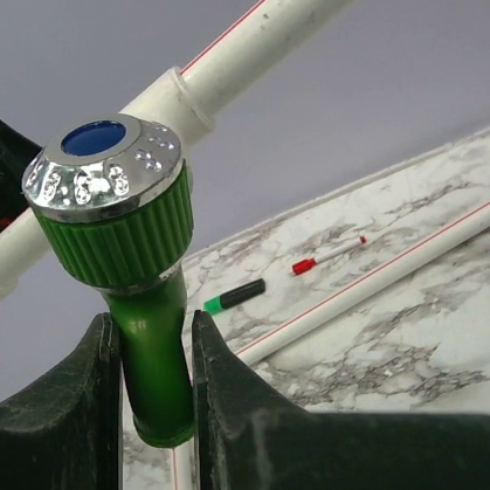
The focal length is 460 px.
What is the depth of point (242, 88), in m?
0.20
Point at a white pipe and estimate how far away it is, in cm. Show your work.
Location: (296, 8)
Edge pixels: (254, 6), (290, 50)
Size in pixels = √((290 − 254)² + (50 − 6)²) = 57 px
Real size ≈ 2.2 cm
Depth = focal length × real size / size in pixels = 460 × 2.2 / 57 = 17.8 cm
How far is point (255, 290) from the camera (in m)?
0.68
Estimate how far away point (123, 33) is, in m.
0.58
